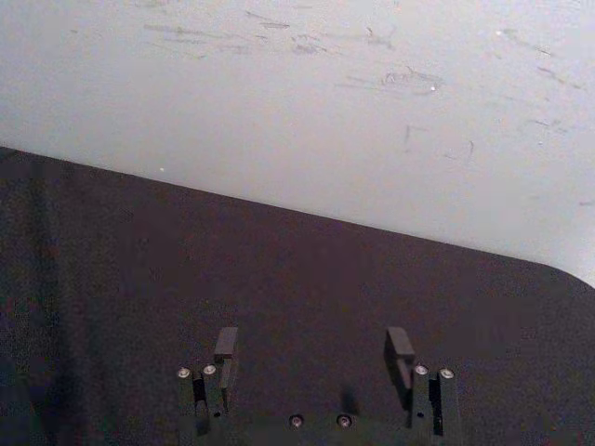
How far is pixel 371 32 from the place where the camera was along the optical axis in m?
0.309

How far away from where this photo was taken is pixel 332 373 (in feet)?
0.807

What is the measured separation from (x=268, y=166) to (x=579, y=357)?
319mm

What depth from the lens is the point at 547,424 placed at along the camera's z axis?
23.7 centimetres

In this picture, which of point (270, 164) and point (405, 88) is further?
point (270, 164)

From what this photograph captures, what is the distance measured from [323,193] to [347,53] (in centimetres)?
14.2

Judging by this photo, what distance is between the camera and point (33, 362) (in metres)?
0.224

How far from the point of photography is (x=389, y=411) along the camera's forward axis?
231 millimetres

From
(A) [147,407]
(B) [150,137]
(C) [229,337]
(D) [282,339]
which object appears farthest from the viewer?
(B) [150,137]

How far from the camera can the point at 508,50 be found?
300 mm

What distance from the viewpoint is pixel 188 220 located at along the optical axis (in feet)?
1.170

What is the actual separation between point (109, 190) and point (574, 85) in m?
0.443

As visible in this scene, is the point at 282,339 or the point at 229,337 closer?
the point at 229,337

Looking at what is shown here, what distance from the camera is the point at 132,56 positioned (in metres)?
0.353

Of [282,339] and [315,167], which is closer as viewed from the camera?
[282,339]

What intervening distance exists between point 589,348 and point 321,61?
0.327 metres

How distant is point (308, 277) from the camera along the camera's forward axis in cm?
31.4

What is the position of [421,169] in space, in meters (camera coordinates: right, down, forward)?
(0.126, -0.054, 0.366)

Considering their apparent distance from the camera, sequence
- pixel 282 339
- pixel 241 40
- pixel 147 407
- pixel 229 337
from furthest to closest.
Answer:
1. pixel 241 40
2. pixel 282 339
3. pixel 147 407
4. pixel 229 337

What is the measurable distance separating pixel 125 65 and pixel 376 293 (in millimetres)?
324

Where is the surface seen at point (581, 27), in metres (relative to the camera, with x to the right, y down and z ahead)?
(0.223, -0.153, 0.284)

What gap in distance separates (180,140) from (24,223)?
0.535ft

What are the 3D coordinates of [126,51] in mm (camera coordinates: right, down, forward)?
(-163, -167, 351)
